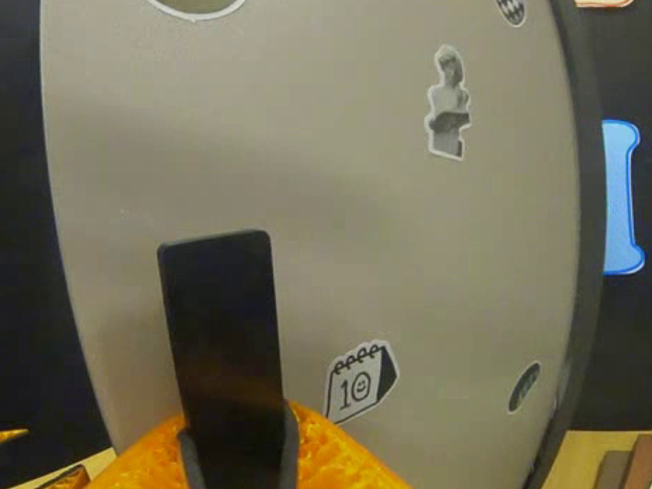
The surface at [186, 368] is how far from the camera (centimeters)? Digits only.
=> 11.6
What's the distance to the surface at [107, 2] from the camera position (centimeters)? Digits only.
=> 11.4
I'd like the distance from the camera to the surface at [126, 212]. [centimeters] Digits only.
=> 12.7
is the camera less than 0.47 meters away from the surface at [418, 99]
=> yes
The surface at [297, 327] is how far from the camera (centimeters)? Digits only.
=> 17.0
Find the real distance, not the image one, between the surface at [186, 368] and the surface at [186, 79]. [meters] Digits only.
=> 0.104
